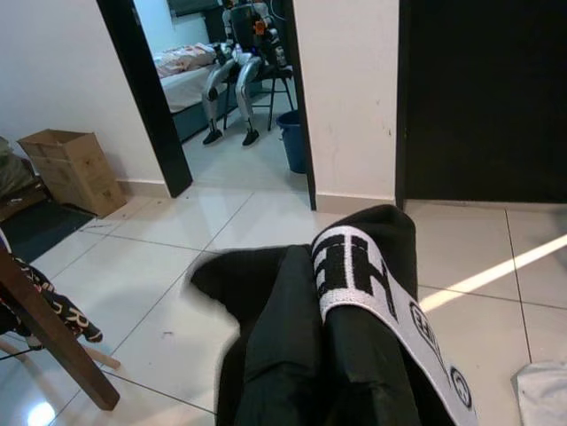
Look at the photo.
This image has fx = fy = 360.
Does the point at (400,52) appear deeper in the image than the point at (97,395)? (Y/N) Y.
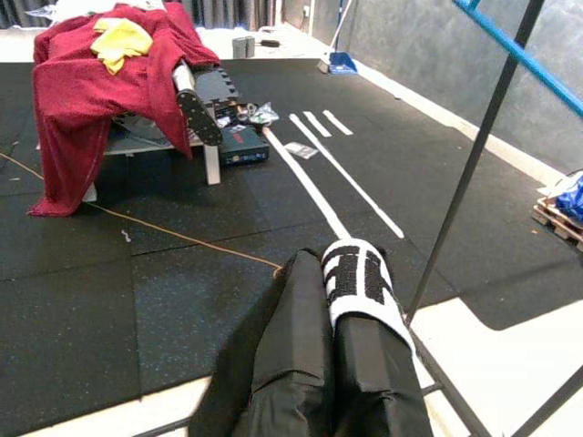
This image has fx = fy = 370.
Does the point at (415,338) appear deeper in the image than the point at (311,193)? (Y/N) N.
